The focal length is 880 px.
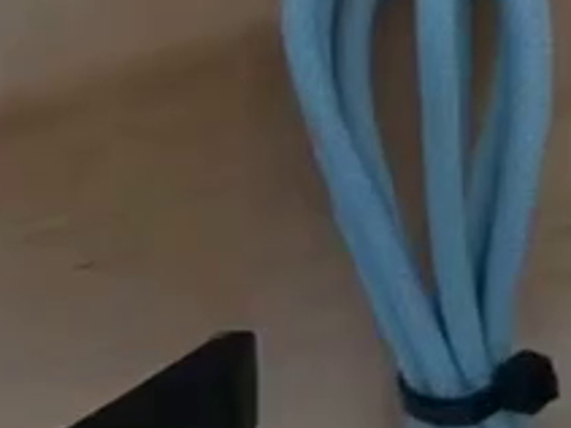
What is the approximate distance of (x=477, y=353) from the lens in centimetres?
10.4

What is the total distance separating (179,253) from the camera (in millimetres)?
109

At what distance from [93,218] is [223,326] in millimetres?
21

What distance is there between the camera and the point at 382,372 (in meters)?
0.12

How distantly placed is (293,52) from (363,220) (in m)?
0.02

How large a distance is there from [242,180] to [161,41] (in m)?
0.02

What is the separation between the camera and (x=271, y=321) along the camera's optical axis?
0.11 meters

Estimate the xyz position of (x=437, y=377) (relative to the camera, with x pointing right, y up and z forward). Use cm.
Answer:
(1.8, -2.0, 10.4)

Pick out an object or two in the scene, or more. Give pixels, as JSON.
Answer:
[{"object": "pale blue cable", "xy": [445, 261]}]

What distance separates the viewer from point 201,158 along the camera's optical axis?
10.6 cm

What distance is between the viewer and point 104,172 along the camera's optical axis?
4.15 inches

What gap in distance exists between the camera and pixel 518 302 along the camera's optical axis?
115 millimetres

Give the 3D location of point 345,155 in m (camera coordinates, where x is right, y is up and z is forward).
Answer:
(0.007, 0.006, 0.097)

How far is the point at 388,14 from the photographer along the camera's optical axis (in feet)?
0.33

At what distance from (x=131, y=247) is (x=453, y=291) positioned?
39 millimetres
